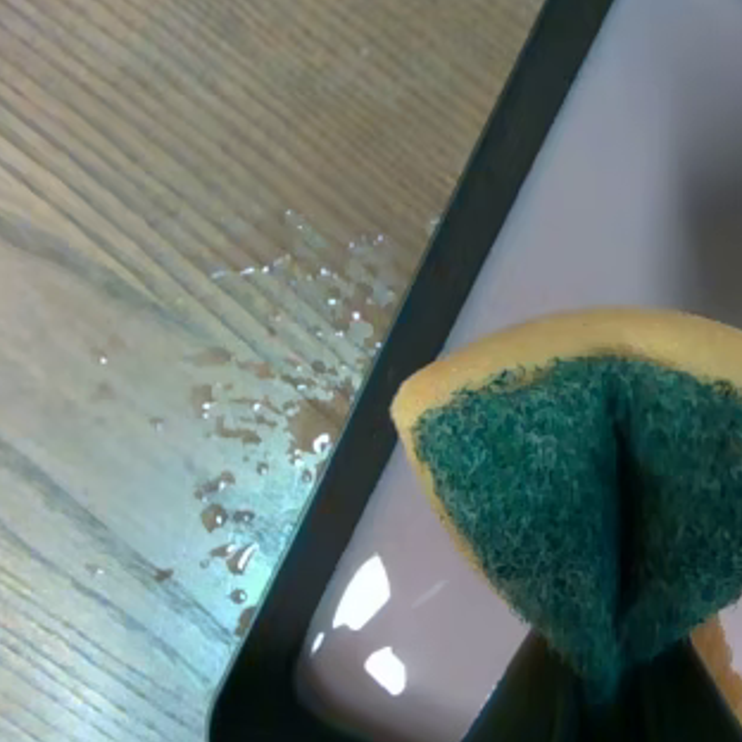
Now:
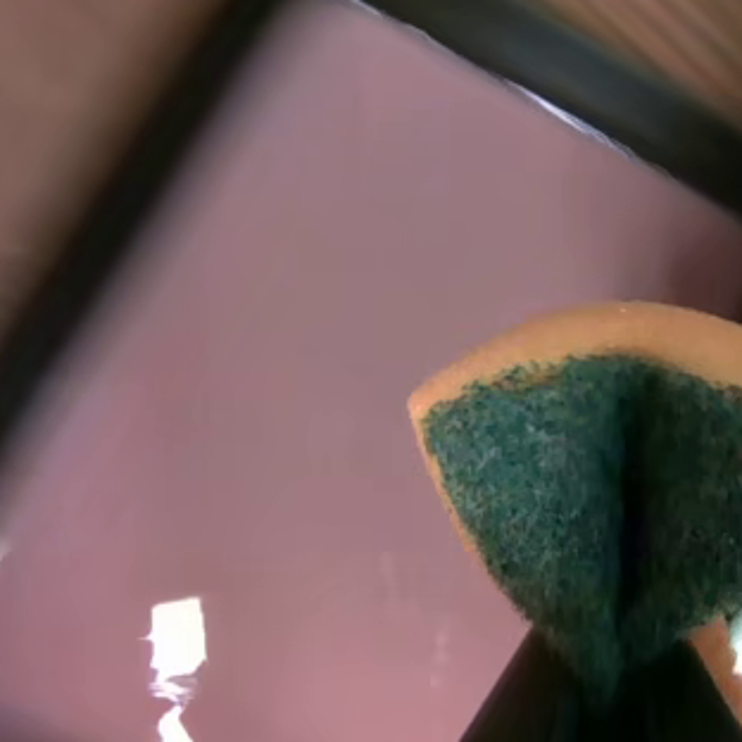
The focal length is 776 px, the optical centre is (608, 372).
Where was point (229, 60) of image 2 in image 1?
[574, 43]
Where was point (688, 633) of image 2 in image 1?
on the gripper
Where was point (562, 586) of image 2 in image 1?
on the gripper
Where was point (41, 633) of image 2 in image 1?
[434, 618]
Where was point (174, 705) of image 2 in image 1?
hidden
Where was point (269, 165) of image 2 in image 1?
[618, 153]
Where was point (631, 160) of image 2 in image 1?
out of view
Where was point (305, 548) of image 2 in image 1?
hidden
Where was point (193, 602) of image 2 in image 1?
hidden
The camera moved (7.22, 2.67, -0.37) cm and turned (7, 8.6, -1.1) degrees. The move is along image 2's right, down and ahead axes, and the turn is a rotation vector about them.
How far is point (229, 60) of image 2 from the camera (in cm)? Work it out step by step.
Same point in image 1: (574, 43)
Lens distortion: small
With the camera's turn undone = (574, 43) rotated by (-7, -8.6, 1.1) degrees = (465, 144)
Shift in x = 465 - 229 = 236 px
Pixels from centre = 465 - 608 = -143 px
Depth = (focal length * move right - pixels from centre * move ahead) / shift = (776 * 7.22 - (-143) * (-0.37)) / 236 = (5602.72 - 52.91) / 236 = 5549.81 / 236 = 23.5 cm
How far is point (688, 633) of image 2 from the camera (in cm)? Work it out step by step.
Same point in image 1: it moves with the camera, so can't triangulate
Estimated depth ~ 7.7 cm
